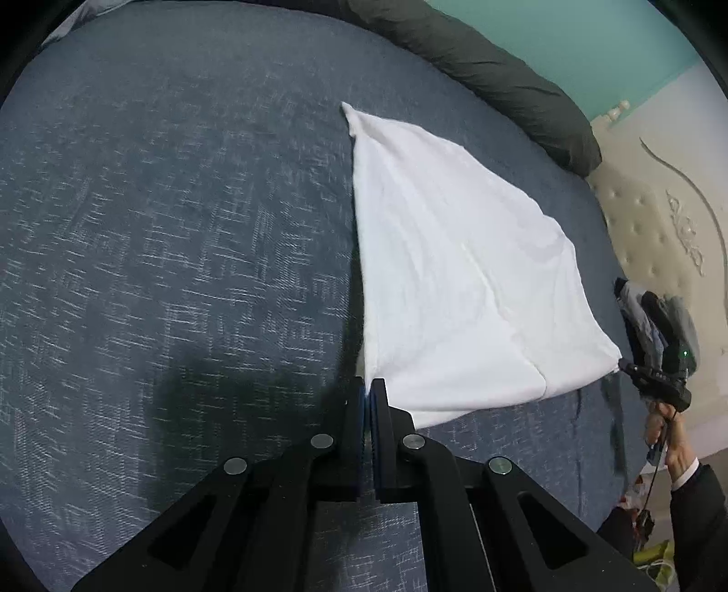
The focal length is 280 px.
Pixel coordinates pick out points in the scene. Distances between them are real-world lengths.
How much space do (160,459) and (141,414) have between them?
23 mm

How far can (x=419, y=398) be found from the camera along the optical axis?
0.154 m

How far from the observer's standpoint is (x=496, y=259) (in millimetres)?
248

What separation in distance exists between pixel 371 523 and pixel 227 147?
10.09 inches

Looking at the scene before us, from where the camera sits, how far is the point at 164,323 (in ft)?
0.357

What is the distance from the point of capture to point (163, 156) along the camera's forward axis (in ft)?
0.417

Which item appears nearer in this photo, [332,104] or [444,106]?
[332,104]

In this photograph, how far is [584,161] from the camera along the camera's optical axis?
2.501 ft

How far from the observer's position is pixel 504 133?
0.490 metres

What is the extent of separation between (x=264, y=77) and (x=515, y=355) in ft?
1.188

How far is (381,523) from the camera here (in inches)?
4.73

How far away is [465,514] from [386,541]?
0.380 ft

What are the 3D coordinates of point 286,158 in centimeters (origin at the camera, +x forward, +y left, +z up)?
(17.8, 6.0, 10.9)

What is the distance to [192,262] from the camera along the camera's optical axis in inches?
4.90

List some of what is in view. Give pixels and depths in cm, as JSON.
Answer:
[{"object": "white cloth", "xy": [455, 273], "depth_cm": 21.0}, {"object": "blue bedcover", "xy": [159, 228], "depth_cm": 11.8}]

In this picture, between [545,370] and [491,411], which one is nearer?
[491,411]

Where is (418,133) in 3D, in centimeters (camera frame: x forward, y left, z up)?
(25.8, -5.7, 18.9)

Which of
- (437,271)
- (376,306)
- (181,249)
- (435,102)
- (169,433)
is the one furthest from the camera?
(435,102)
